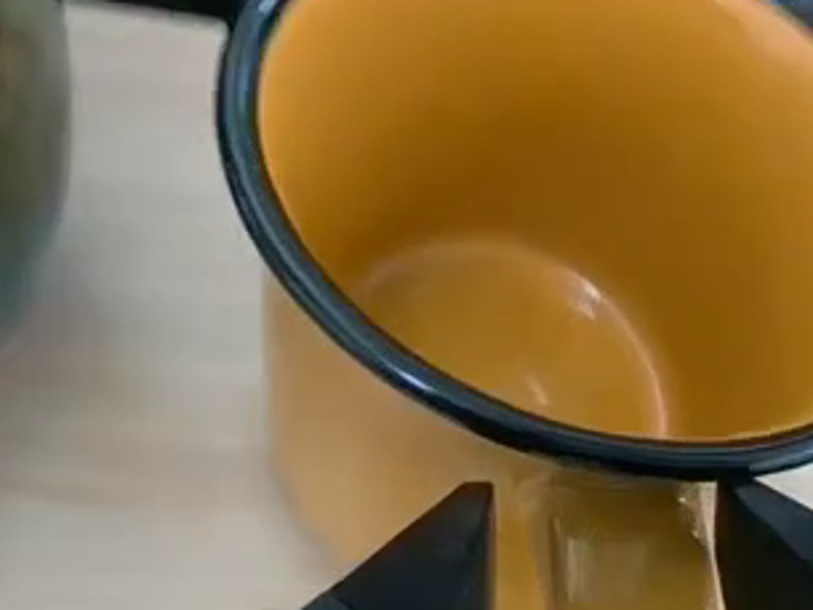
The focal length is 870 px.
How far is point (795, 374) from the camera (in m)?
0.141
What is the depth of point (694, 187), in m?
0.157
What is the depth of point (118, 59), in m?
0.227
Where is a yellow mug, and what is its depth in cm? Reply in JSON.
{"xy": [595, 206], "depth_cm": 16.8}
